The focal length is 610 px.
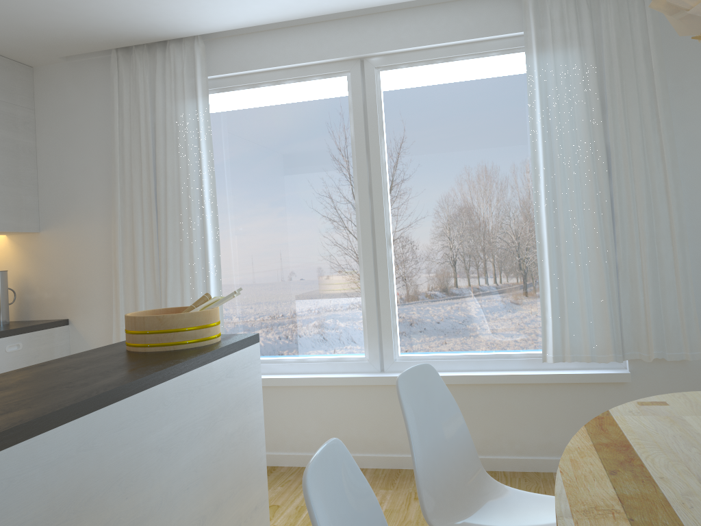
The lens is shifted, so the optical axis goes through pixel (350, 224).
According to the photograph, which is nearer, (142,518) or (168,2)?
(142,518)

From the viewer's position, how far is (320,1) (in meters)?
3.42

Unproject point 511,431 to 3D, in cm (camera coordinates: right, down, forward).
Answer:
(90, 116, 340)

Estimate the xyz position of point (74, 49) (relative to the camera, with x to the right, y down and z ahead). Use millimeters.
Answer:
(-1789, -1136, 3934)

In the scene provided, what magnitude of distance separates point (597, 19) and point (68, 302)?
3.74 meters

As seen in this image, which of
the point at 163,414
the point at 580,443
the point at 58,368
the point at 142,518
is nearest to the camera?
the point at 580,443

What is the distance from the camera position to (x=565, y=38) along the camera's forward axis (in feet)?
10.9

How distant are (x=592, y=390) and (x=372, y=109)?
2.03m

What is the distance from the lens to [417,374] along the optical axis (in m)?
1.97

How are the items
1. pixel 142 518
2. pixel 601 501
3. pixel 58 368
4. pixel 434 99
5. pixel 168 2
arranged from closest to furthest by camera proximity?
pixel 601 501 → pixel 142 518 → pixel 58 368 → pixel 168 2 → pixel 434 99

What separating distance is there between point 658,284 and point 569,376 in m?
0.67

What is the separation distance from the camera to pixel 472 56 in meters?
3.58

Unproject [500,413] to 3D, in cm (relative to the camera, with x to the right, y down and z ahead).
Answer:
(84, 106, 342)

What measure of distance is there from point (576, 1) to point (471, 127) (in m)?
0.88

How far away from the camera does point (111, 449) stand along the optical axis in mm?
1639

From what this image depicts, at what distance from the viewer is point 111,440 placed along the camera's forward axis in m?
1.64

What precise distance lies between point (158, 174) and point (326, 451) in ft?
9.84

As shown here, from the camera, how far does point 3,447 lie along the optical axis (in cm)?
129

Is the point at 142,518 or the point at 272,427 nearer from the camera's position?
the point at 142,518

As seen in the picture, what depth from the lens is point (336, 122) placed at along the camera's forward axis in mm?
3785

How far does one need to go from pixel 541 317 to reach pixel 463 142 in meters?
1.10

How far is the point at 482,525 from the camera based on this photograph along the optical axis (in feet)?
5.90

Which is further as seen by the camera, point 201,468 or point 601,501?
point 201,468
